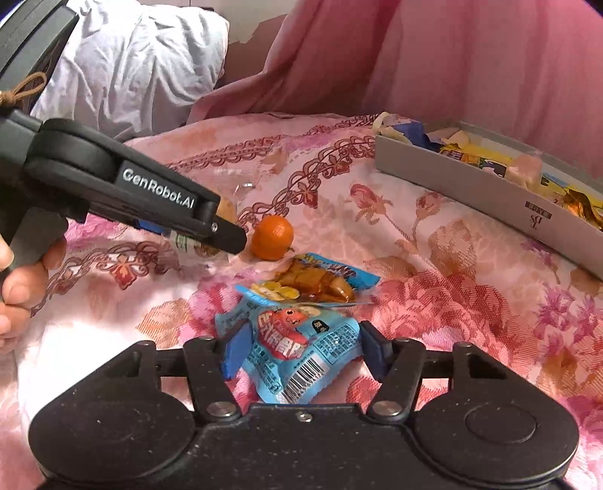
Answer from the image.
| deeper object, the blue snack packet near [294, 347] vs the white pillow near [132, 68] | The white pillow |
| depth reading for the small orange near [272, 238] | 21 cm |
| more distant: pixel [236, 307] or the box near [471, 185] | The box near [471, 185] |
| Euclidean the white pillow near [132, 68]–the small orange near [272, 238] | 53 cm |
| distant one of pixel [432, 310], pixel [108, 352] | Pixel [432, 310] |
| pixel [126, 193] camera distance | 8 cm |
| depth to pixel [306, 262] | 20 cm |
